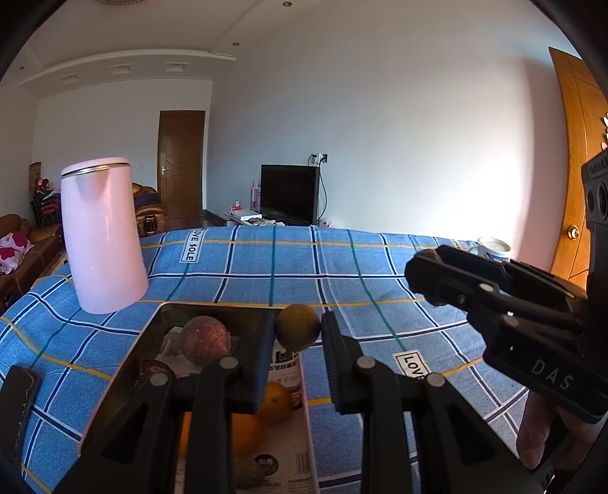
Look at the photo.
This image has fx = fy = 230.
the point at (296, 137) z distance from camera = 191.5 centimetres
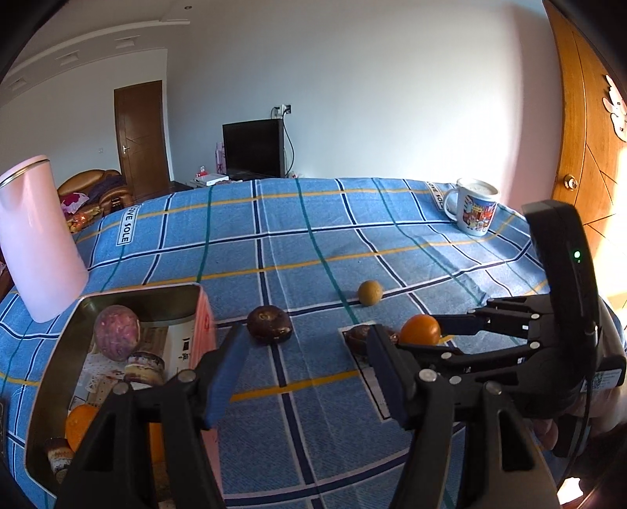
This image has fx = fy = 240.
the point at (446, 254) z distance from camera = 32.2 centimetres
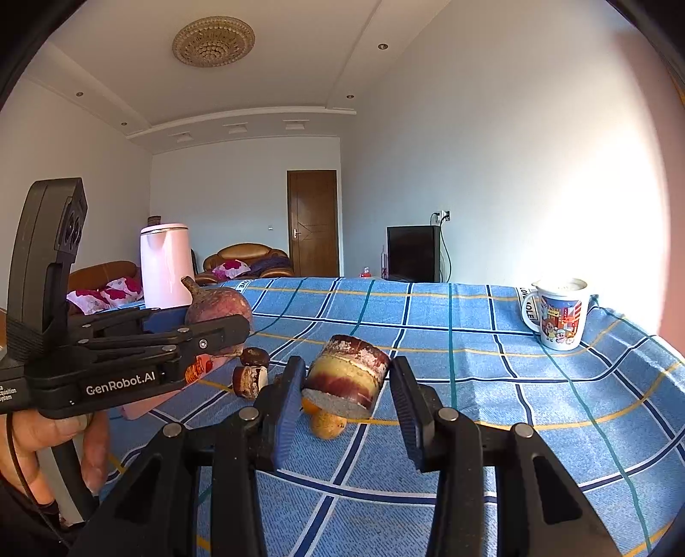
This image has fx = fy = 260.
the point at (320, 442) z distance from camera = 19.2 centimetres
